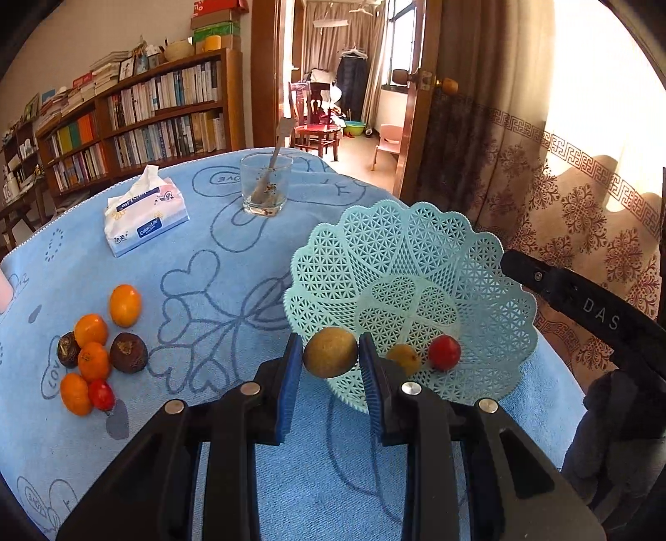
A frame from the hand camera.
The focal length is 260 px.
Query: How far away does the brown-green fruit at pixel (330, 352) sit from the point where this was shot?
(a) 25.1 centimeters
(b) 11.7 centimeters
Result: (b)
Query: How far away does the surface at (172, 276) sit from the point where this was shot?
(a) 97.2 centimeters
(b) 49.0 centimeters
(c) 24.7 centimeters
(d) 192.7 centimeters
Result: (c)
Query: How far away does the surface at (386, 161) sit from the point where this was shot?
(a) 137.0 centimeters
(b) 283.7 centimeters
(c) 587.3 centimeters
(d) 1215.8 centimeters
Result: (b)
Query: How far away does the basket at pixel (479, 266) sit from the point where this was shot?
(a) 49.7 centimeters
(b) 23.0 centimeters
(c) 10.6 centimeters
(d) 107.5 centimeters
Result: (b)
Query: How far away does the surface at (314, 124) sit from the point where this was shot?
(a) 144.9 centimeters
(b) 262.3 centimeters
(c) 474.7 centimeters
Result: (b)
